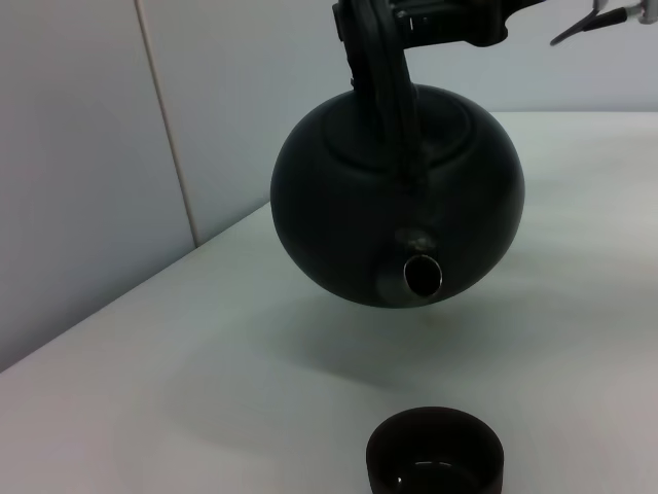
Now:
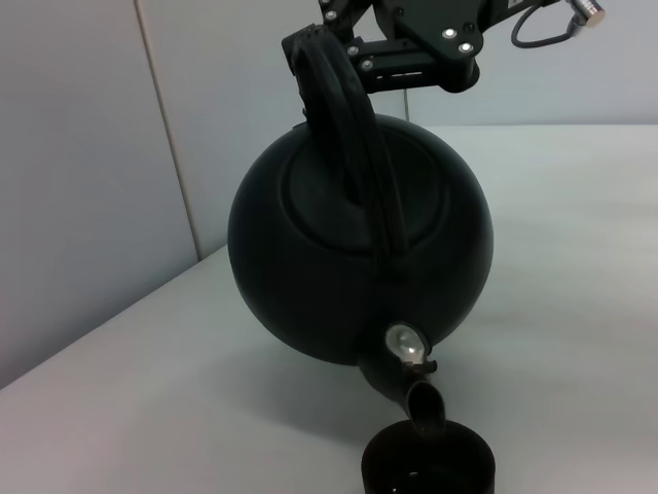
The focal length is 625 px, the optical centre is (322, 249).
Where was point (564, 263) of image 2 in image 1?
[565, 251]
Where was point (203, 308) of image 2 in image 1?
[200, 295]
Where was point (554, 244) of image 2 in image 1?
[554, 232]
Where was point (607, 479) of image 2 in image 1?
[609, 467]
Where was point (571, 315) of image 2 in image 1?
[571, 303]
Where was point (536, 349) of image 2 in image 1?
[536, 337]
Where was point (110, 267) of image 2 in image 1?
[106, 253]
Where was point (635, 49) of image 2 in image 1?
[636, 36]
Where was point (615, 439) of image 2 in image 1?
[617, 428]
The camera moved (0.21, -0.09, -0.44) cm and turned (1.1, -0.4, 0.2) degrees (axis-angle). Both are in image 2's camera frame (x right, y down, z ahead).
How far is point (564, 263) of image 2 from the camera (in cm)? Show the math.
Match in image 1: (565, 251)
Lens distortion: small
Without the rotation = (565, 251) rotated by (-1.1, 0.4, -0.2) degrees = (570, 262)
Disparity in x = 570 - 564 = 6 px, too small to triangulate
Depth by eye: about 42.4 cm
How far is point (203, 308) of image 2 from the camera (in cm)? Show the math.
Match in image 1: (200, 295)
Lens distortion: small
Without the rotation = (200, 295) rotated by (-1.1, 0.4, -0.2) degrees = (205, 307)
Disparity in x = 205 - 203 = 2 px, too small to triangulate
Depth by eye: about 44.7 cm
